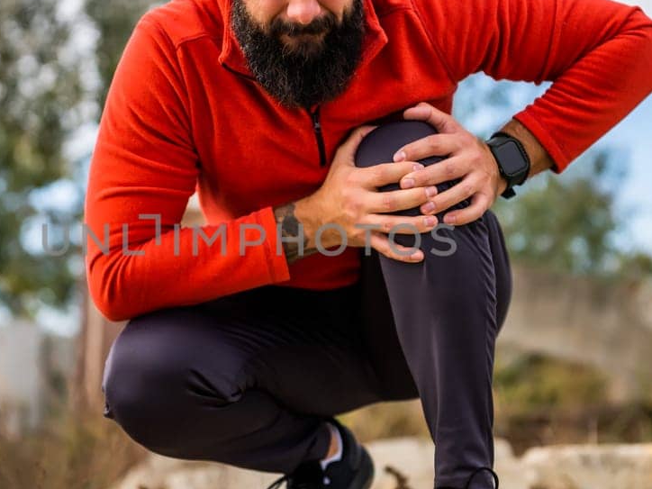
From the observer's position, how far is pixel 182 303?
2.84 m

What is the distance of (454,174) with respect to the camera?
264 cm

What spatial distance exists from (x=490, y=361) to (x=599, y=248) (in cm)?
1001

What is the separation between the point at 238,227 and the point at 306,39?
433mm

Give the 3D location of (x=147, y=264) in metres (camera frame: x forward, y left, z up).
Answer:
(2.73, 0.39, -0.04)

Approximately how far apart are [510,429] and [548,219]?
6.33 m

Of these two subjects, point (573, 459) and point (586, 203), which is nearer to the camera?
point (573, 459)

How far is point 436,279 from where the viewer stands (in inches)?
100

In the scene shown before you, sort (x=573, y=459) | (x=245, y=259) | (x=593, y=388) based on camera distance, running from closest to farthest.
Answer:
(x=245, y=259)
(x=573, y=459)
(x=593, y=388)

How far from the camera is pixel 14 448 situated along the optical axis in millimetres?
5761

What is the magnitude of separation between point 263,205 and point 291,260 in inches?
7.5

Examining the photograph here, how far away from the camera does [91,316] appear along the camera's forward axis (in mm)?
8241

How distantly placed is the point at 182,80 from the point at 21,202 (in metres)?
11.2

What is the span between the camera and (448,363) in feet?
8.28

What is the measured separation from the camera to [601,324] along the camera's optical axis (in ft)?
27.7

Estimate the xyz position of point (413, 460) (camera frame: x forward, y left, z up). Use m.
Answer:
(4.87, -0.34, -0.84)

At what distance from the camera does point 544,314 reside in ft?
28.0

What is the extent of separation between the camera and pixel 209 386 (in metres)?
2.83

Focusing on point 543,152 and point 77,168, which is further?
point 77,168

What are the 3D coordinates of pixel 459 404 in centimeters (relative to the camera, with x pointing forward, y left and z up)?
(251, -27, -32)

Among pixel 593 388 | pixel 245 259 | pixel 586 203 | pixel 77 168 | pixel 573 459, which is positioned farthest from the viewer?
pixel 77 168

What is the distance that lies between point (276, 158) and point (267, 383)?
55 cm
